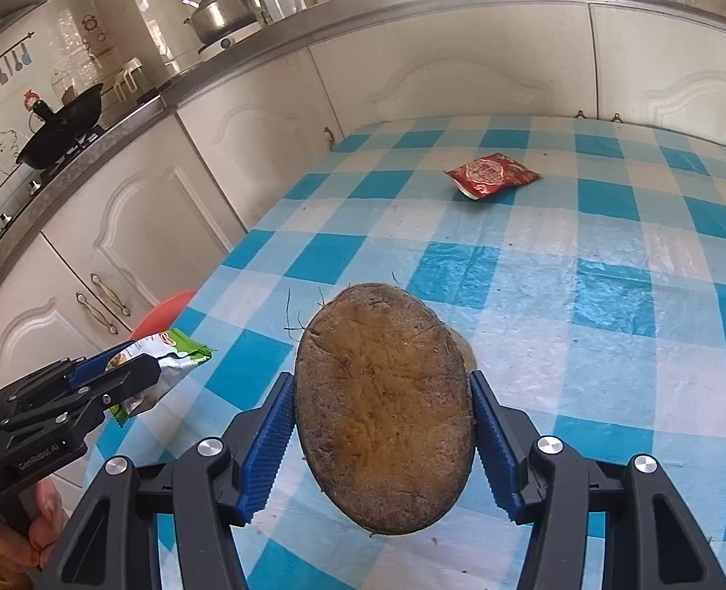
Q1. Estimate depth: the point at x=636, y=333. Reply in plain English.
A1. The range from the camera to the point at x=636, y=333 is 0.150 metres.

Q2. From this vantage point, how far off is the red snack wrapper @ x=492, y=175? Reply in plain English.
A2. Judging by eye, the red snack wrapper @ x=492, y=175 is 0.270 metres from the camera.

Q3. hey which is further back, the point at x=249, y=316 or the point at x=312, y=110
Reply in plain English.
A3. In terms of distance to the camera, between the point at x=249, y=316 and the point at x=312, y=110 the larger belongs to the point at x=312, y=110.

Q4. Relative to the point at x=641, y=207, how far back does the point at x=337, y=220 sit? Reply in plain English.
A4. Subtracting the depth of the point at x=641, y=207 from that of the point at x=337, y=220 gives 0.112 metres.

